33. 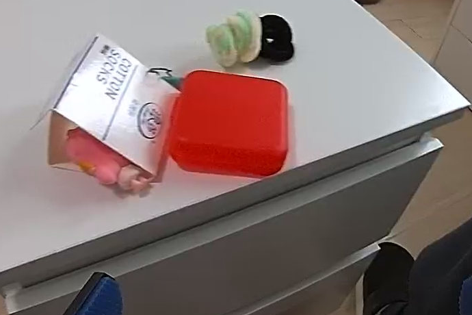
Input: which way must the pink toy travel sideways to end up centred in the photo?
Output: right
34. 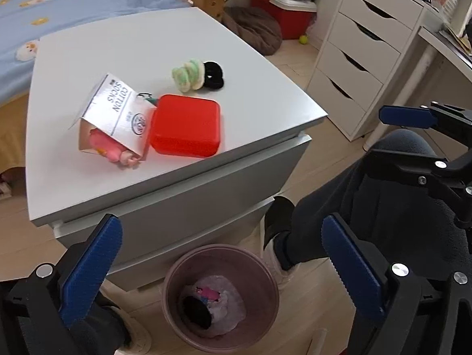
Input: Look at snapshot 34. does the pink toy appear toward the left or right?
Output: left
